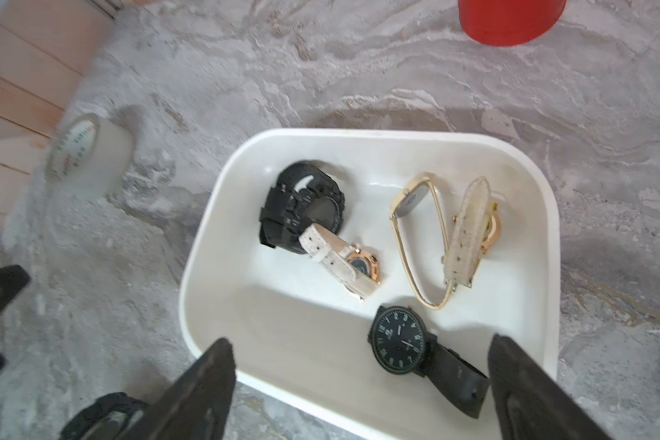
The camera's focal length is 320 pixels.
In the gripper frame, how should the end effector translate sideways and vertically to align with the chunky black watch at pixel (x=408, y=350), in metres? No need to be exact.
0.03 m to the right, 0.11 m down
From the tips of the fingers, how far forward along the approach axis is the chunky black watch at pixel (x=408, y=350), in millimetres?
85 mm
